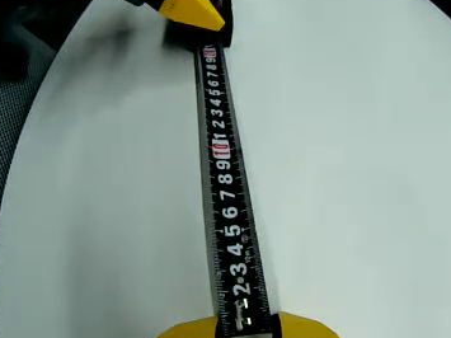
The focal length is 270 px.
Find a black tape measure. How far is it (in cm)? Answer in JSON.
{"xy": [243, 310], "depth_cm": 10.5}
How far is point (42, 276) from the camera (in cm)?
13.3
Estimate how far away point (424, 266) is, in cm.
13.1
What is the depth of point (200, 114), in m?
0.17
